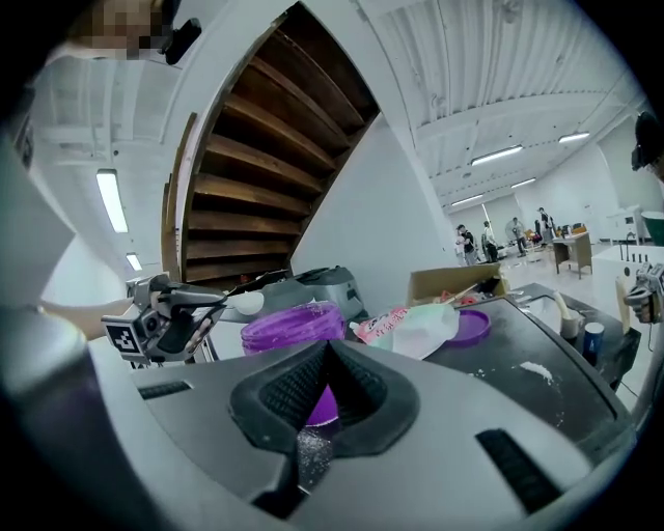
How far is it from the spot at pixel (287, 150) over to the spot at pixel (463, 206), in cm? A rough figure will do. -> 539
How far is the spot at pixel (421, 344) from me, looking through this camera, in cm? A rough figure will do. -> 27
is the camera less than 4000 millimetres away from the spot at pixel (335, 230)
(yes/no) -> Yes.
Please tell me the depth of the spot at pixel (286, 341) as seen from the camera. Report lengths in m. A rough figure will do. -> 0.17
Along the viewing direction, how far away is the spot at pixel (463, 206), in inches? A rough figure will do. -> 155
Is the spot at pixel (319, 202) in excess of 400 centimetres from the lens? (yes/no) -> No.
